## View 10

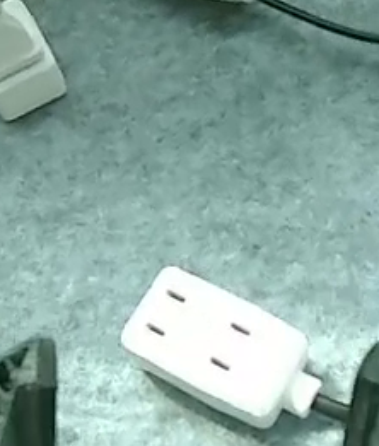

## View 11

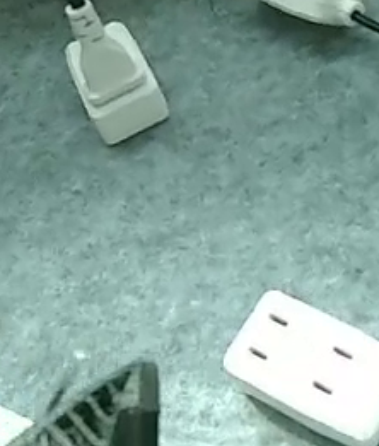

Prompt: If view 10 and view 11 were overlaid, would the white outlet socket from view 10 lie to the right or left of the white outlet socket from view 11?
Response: Left

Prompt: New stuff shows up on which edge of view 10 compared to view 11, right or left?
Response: Right

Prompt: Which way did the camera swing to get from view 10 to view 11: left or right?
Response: Left

